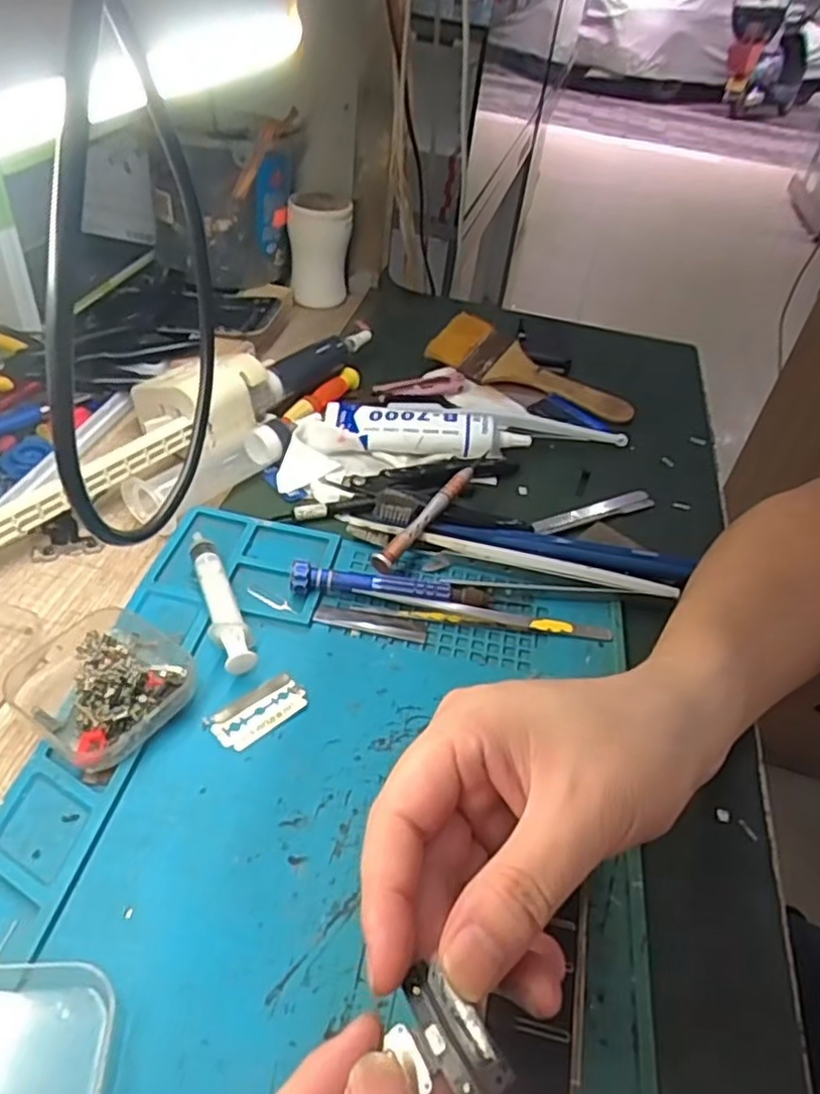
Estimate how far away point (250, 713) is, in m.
0.318
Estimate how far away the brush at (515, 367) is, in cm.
56.5
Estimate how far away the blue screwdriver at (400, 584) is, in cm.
37.3
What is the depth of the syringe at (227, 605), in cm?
35.5
